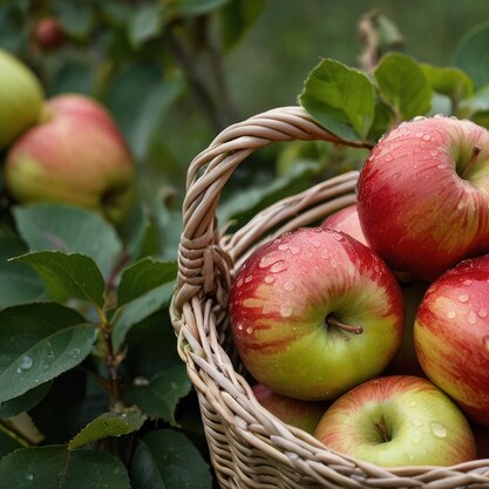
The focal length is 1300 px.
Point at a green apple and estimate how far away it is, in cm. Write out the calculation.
Position in the image: (398, 425)
Edges: (321, 418), (471, 432)
Span in the image = sqrt((471 - 321)**2 + (432 - 418)**2) = 151 px
Physical span ~ 6.4 cm
Depth = focal length * physical span / span in the image = 1300 * 6.4 / 151 = 55.1 cm
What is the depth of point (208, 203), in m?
0.578
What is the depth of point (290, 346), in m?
0.567
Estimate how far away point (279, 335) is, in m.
0.567
